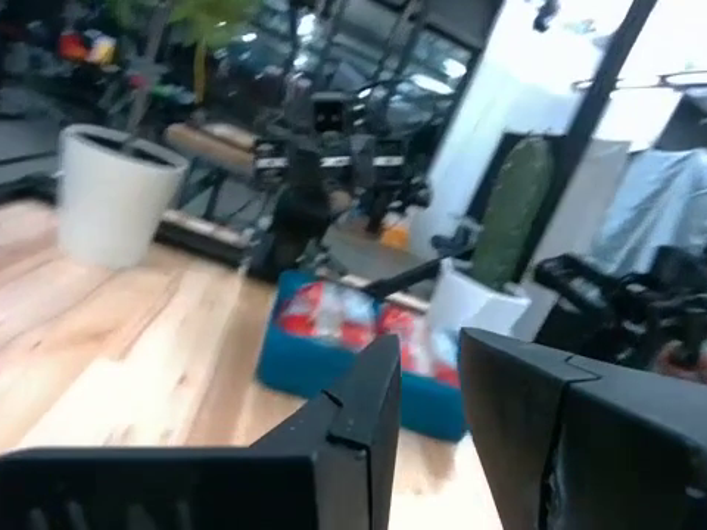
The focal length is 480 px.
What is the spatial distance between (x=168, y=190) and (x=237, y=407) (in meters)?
0.303

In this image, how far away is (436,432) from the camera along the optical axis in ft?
1.628

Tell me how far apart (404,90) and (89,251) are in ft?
11.842

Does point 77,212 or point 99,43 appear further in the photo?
point 99,43

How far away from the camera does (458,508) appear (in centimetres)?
40.1

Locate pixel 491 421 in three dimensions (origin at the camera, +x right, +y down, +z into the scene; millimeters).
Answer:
(21, 24, 73)

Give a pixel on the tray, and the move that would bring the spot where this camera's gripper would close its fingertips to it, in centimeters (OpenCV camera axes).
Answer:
(293,373), offset (-7.3, 8.4, 35.3)

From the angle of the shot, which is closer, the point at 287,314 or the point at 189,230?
the point at 287,314

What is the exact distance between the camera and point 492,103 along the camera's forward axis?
13.042 ft

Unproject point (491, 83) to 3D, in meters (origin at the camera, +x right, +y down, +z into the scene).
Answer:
(1.154, -1.520, 3.925)

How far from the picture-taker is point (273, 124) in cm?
56.8

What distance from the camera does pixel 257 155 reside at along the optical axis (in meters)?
0.580

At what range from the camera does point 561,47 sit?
3909mm

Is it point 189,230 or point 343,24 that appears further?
point 343,24

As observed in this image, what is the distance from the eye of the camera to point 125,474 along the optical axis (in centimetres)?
3.7

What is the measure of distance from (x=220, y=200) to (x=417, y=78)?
2244 millimetres

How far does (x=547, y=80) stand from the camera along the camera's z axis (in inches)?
156.09

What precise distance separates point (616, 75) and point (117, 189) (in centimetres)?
71.4
